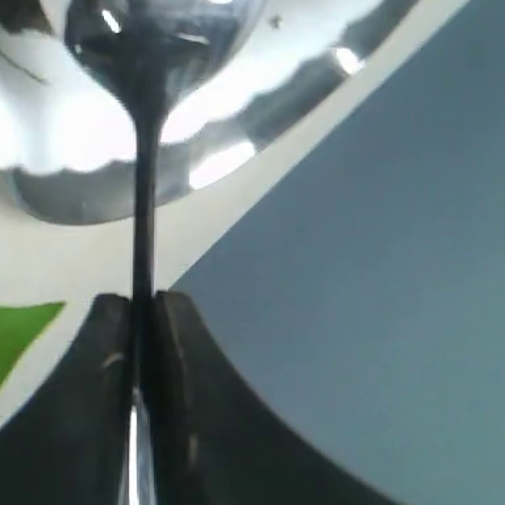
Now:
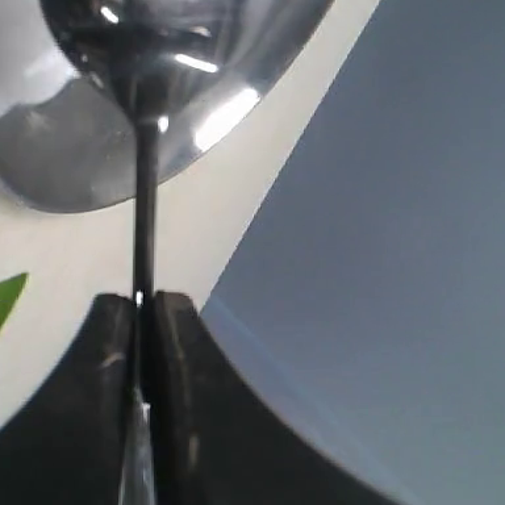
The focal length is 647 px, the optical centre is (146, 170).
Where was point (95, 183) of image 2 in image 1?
[87, 201]
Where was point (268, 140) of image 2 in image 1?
[245, 190]
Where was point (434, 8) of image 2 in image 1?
[415, 101]
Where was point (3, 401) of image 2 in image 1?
out of view
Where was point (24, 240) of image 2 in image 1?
[7, 236]
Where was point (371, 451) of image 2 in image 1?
hidden
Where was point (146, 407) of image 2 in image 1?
moved
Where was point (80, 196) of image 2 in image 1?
[73, 210]
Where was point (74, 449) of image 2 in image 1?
on the gripper
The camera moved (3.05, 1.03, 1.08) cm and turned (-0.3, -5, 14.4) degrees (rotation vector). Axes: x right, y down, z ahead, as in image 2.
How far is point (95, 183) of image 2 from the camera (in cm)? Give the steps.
In image 1: (87, 201)
Lens distortion: small
Corrected for the turn = (87, 201) rotated by (0.3, 5, -14.4) degrees = (152, 204)
Shift in x = 152 - 95 = 57 px
Pixels from centre = 152 - 146 = 6 px
Depth = (focal length × move right - pixels from centre × move ahead) / shift = (647 × 3.05 - 6 × 1.08) / 57 = (1973.35 - 6.48) / 57 = 1966.87 / 57 = 34.5 cm
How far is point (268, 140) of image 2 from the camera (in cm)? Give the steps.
In image 1: (245, 190)
Lens distortion: small
Corrected for the turn = (245, 190) rotated by (0.3, 5, -14.4) degrees = (305, 154)
Shift in x = 305 - 268 = 37 px
Pixels from centre = 305 - 146 = 159 px
Depth = (focal length × move right - pixels from centre × move ahead) / shift = (647 × 3.05 - 159 × 1.08) / 37 = (1973.35 - 171.72) / 37 = 1801.63 / 37 = 48.7 cm
